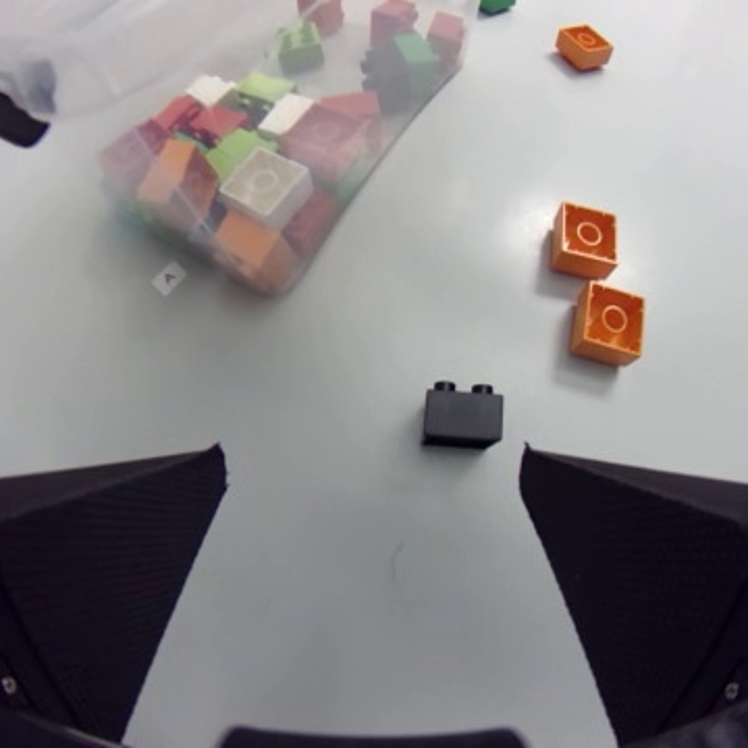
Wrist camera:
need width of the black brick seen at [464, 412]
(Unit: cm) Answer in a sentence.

For the black brick seen at [464, 412], the width is 3.1 cm.

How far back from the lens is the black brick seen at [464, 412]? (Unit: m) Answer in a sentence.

The black brick seen at [464, 412] lies at roughly 0.184 m from the camera.

